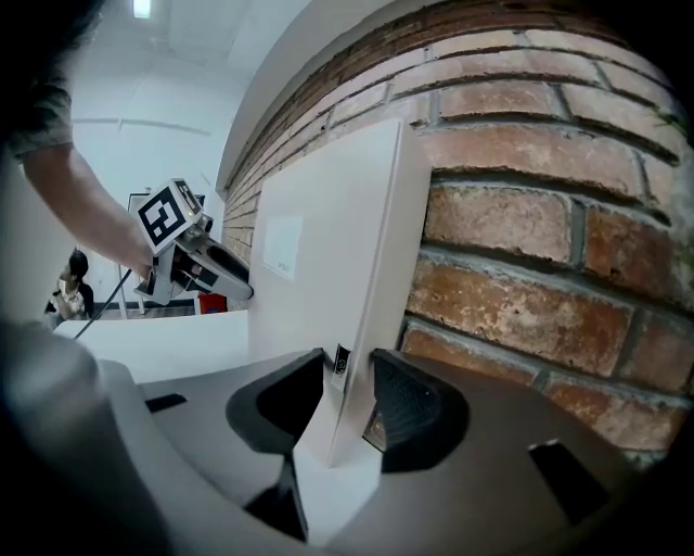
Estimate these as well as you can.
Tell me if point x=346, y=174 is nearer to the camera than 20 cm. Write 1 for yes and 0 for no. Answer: 1
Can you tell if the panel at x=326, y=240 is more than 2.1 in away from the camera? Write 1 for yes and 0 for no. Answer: 1
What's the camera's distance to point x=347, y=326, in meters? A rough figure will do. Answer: Somewhere near 0.11 m.
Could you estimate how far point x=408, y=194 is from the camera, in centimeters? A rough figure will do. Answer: 11 cm from the camera.
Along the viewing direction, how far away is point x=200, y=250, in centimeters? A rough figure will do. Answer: Looks like 18 cm.
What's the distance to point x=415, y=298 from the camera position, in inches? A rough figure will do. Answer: Maybe 5 in.
